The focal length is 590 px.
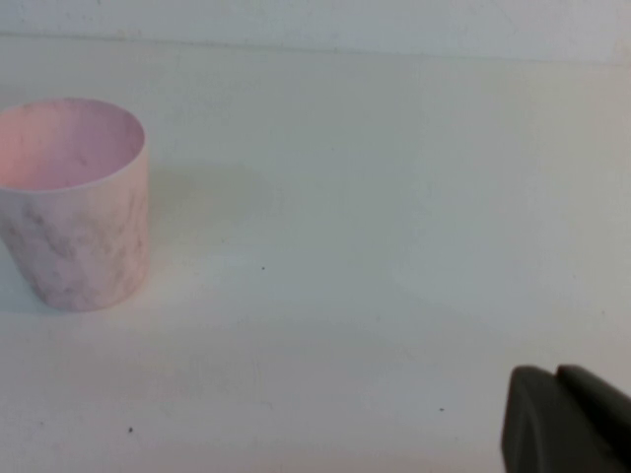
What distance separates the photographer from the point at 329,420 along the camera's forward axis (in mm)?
266

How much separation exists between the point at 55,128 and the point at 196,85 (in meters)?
0.215

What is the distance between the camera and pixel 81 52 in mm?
526

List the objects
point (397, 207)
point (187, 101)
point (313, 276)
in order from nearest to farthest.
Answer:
point (313, 276), point (397, 207), point (187, 101)

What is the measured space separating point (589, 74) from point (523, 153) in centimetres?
17.0

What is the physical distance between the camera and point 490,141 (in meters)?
0.454

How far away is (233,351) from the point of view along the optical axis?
29.1 cm

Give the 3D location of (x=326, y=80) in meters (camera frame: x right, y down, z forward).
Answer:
(0.014, -0.150, 0.515)

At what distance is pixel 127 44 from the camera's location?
54.4 centimetres

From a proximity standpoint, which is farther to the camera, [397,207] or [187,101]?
[187,101]

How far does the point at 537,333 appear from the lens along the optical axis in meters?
0.312

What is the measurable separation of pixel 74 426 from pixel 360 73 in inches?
15.25

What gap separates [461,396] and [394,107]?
0.911ft

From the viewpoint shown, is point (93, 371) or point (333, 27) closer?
point (93, 371)

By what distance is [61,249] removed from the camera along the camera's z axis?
0.263 m

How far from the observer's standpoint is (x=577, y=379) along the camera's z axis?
3.88 inches

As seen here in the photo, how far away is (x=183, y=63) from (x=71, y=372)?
13.04 inches

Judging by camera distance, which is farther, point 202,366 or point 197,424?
point 202,366

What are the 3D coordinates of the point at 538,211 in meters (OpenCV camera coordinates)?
(0.150, -0.027, 0.391)

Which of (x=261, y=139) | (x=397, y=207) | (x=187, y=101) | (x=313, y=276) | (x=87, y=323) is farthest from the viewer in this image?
(x=187, y=101)

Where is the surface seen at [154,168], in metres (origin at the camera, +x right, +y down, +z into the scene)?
(-0.106, -0.057, 0.402)

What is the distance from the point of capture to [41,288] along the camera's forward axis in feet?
0.951

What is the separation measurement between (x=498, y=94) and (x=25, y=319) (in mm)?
409
